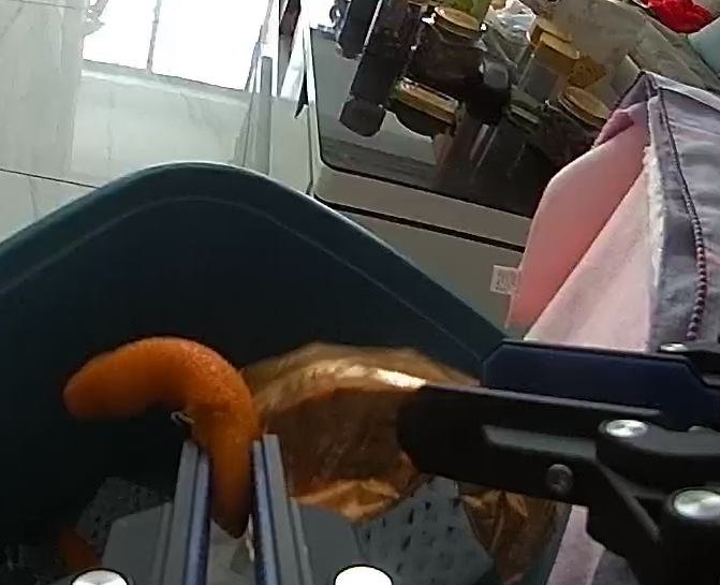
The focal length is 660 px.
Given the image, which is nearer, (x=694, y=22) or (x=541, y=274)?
(x=541, y=274)

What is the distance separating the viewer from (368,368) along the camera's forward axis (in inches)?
6.26

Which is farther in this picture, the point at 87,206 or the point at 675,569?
the point at 87,206

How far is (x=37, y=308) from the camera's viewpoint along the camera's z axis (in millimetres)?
205

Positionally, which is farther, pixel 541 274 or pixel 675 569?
pixel 541 274

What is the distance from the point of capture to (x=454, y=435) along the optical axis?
0.417 feet

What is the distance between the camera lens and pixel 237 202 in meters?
0.251

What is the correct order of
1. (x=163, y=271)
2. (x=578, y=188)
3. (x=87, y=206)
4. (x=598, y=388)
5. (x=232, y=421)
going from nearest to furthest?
(x=232, y=421)
(x=598, y=388)
(x=87, y=206)
(x=163, y=271)
(x=578, y=188)

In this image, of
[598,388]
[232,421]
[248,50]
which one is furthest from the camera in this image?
[248,50]

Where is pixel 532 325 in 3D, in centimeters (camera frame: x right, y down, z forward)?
(12.7, 2.4, 47.4)

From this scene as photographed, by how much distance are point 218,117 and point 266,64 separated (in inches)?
12.78

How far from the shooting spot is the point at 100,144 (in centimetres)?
128.5

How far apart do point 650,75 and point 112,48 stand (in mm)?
1533

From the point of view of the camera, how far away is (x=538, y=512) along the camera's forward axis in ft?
0.495

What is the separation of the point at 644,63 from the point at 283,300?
189.0 cm

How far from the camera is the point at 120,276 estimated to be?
23.4 cm

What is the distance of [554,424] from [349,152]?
0.696 m

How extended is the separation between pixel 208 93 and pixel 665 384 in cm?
157.2

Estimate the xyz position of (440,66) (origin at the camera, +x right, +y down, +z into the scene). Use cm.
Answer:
(13.3, -34.6, 97.8)

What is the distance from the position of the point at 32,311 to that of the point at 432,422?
14.6 cm

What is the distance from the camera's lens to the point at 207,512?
10.1 cm

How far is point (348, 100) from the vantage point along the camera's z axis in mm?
894

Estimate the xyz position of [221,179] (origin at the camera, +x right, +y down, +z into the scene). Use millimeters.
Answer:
(-52, -43, 246)
